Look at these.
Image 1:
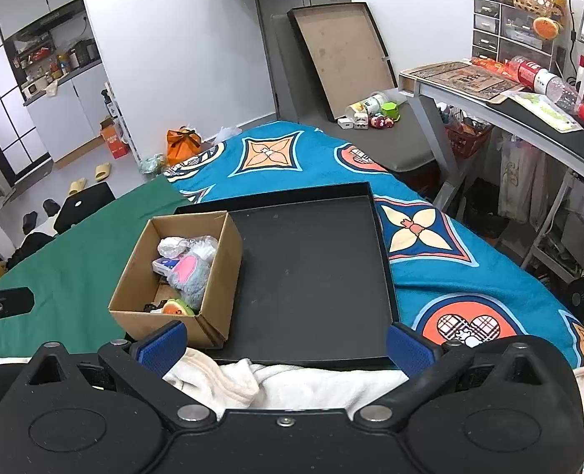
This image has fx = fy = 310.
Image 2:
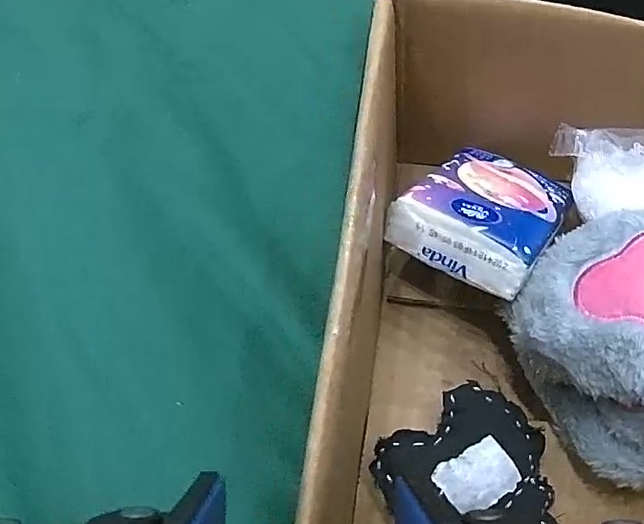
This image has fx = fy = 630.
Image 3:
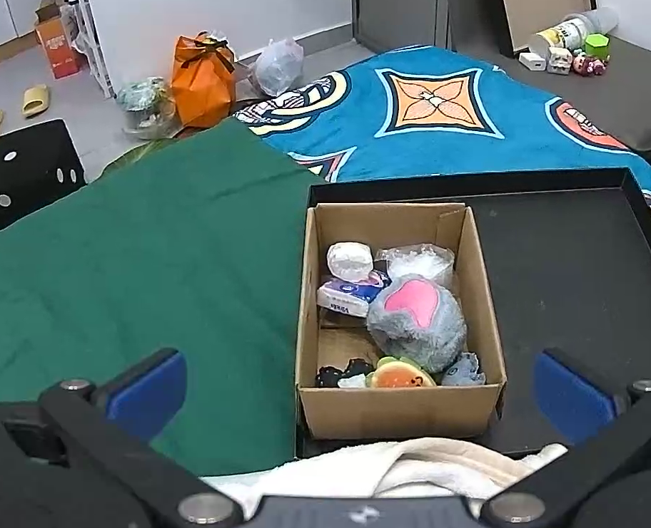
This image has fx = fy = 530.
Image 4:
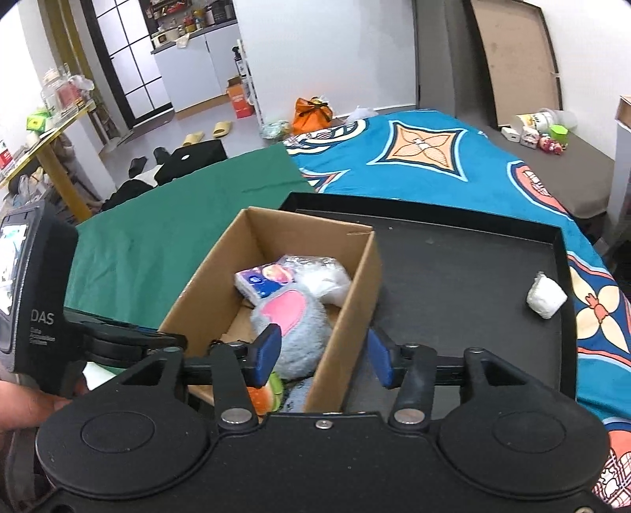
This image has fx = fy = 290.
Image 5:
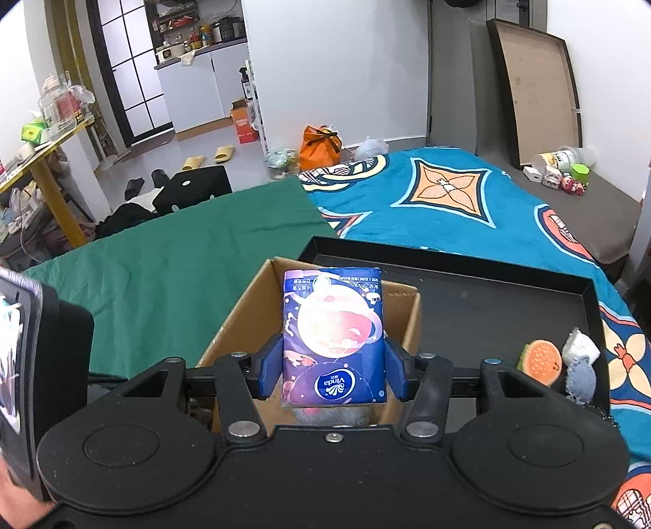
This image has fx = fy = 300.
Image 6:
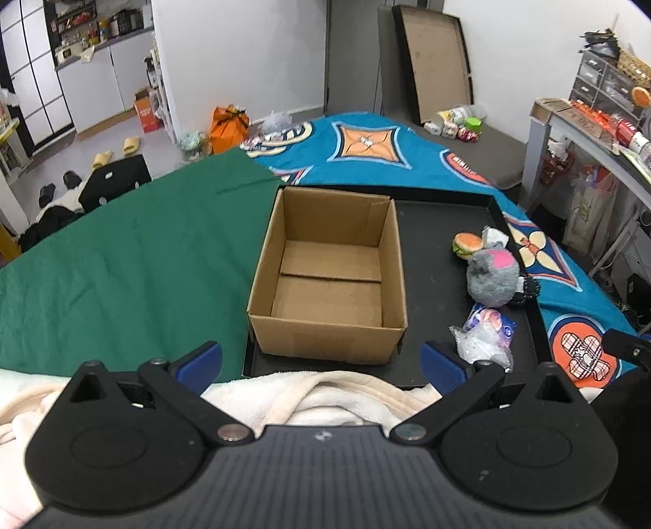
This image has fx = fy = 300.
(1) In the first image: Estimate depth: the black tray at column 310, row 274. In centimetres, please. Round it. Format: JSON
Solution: {"estimate_cm": 46}
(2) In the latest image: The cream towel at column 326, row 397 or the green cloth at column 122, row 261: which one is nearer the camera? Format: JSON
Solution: {"estimate": "cream towel"}
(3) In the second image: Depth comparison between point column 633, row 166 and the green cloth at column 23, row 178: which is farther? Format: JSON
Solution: {"estimate": "green cloth at column 23, row 178"}
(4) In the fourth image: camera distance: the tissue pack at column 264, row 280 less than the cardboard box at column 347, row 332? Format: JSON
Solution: {"estimate": false}
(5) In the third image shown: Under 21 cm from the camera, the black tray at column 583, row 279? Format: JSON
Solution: {"estimate": false}
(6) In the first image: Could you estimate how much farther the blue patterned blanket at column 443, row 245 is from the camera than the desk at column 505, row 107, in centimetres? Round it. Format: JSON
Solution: {"estimate_cm": 11}
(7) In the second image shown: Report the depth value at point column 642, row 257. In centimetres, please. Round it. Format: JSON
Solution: {"estimate_cm": 16}
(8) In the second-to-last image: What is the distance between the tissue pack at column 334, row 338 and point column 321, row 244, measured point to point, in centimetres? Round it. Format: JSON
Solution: {"estimate_cm": 29}
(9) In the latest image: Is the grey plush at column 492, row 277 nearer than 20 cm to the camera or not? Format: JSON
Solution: {"estimate": false}
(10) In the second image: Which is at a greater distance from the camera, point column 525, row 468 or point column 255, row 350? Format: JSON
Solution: {"estimate": "point column 255, row 350"}
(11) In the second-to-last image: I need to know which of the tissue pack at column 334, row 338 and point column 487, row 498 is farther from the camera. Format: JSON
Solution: {"estimate": "tissue pack at column 334, row 338"}
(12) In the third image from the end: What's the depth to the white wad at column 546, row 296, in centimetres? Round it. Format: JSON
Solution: {"estimate_cm": 24}
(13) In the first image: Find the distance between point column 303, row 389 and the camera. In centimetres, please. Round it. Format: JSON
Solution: {"estimate_cm": 31}
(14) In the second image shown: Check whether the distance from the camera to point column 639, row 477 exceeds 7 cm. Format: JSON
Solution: {"estimate": true}
